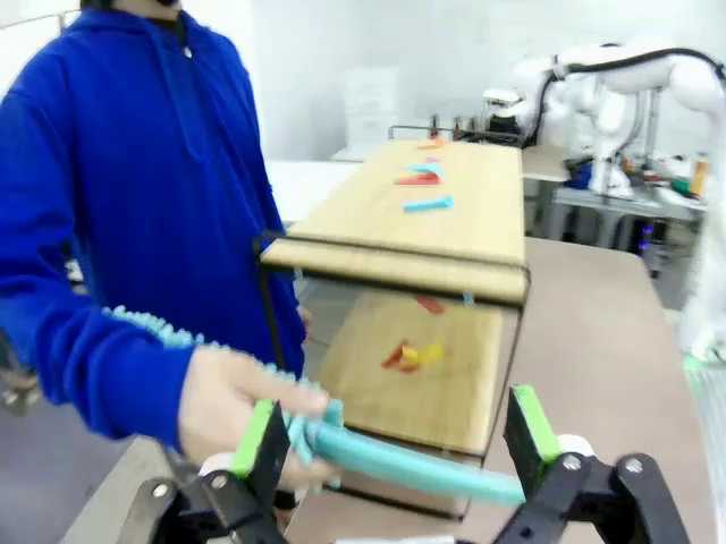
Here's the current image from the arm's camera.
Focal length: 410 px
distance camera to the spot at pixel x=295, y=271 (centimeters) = 30.6
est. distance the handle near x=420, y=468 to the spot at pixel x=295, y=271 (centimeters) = 16.7
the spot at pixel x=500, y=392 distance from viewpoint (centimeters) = 61.5
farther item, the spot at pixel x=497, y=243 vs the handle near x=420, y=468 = spot at pixel x=497, y=243
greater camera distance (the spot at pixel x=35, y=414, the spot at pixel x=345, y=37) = spot at pixel x=345, y=37
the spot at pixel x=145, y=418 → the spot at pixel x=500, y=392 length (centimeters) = 53.1
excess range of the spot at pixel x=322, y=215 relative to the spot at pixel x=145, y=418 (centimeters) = 13.8
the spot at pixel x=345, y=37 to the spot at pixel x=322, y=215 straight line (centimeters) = 281.4
